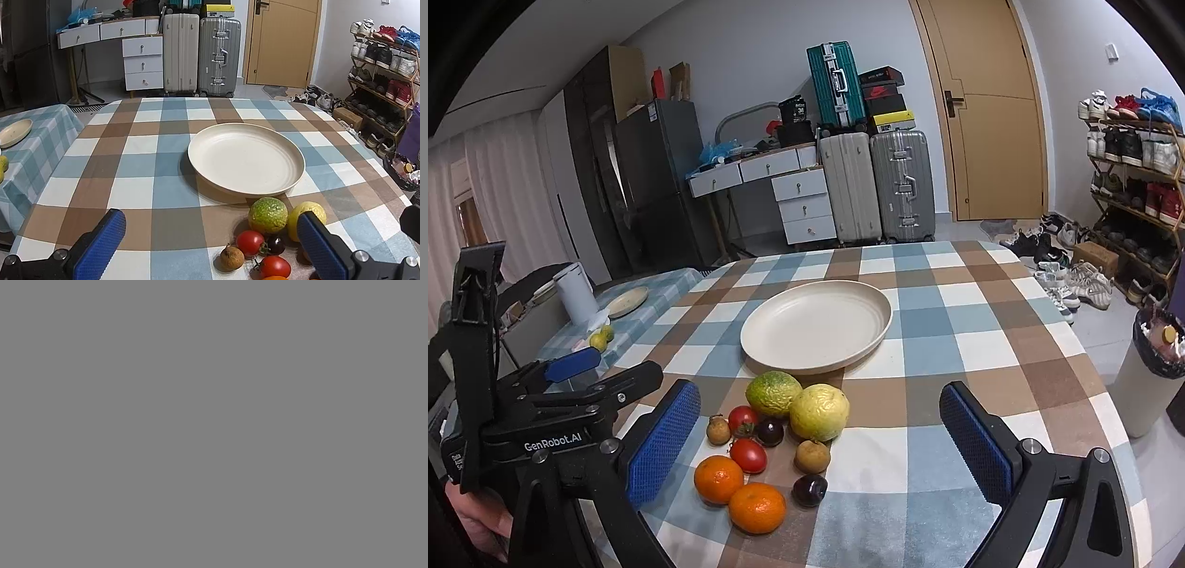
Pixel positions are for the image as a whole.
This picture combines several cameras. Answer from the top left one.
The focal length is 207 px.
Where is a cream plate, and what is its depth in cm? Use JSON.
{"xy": [246, 159], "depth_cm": 36.0}
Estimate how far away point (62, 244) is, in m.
0.19
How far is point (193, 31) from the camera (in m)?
1.49
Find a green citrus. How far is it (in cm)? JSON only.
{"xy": [267, 215], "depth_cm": 21.2}
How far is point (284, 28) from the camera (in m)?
1.99
